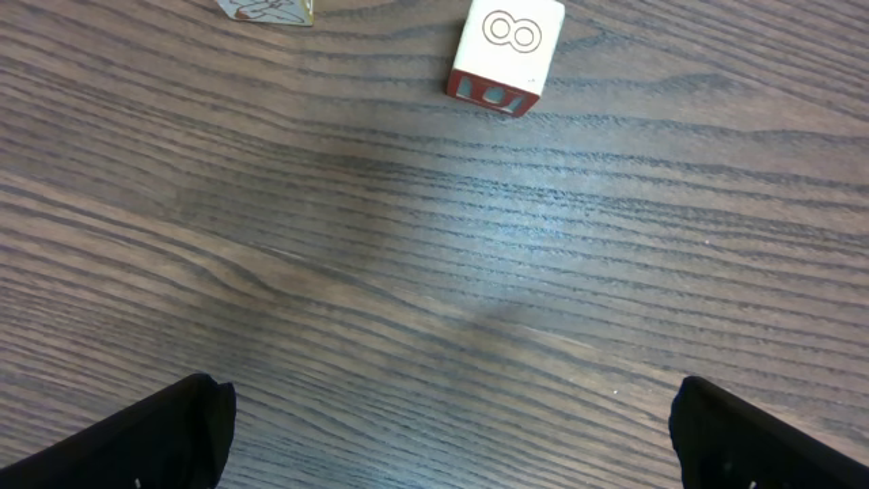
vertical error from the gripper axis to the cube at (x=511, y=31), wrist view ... 72 mm up
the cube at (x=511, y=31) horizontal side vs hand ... right
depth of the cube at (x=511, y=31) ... 142 mm
